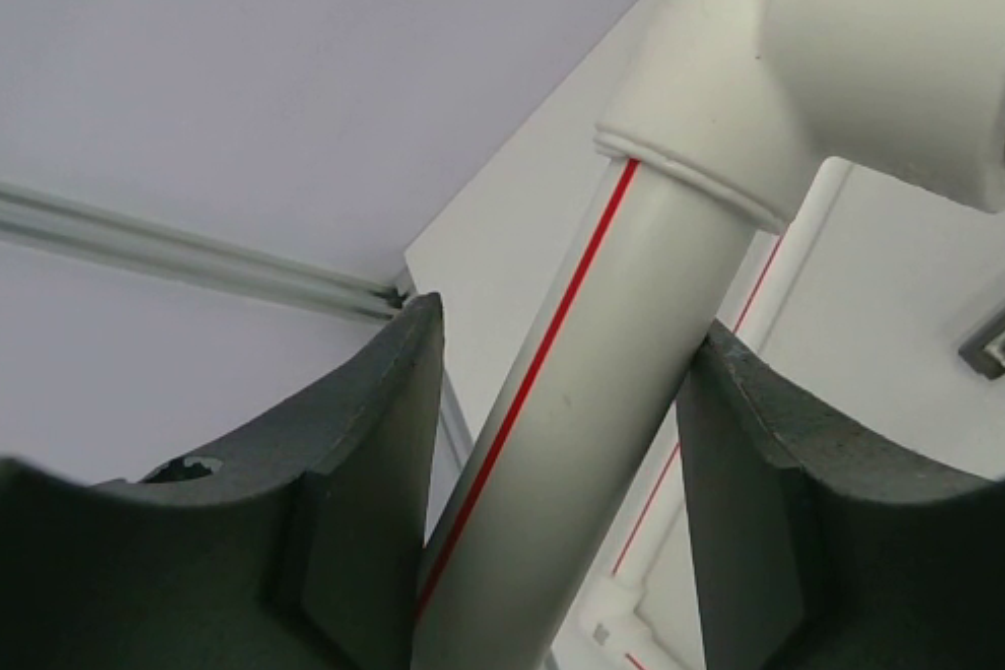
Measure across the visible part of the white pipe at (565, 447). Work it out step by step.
Actual span: about 2.3 cm
Edge pixels: (493, 412), (630, 479)
Span in the image = sqrt((630 - 493)^2 + (479 - 412)^2) = 153 px
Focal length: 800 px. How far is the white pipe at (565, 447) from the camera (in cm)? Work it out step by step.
Depth = focal length * actual span / span in the image = 800 * 2.3 / 153 = 12.0 cm
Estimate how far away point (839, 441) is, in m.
0.084
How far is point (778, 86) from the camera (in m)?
0.109
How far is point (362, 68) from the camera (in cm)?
60.1
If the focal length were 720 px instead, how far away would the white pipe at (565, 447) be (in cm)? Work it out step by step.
Depth = focal length * actual span / span in the image = 720 * 2.3 / 153 = 10.8 cm
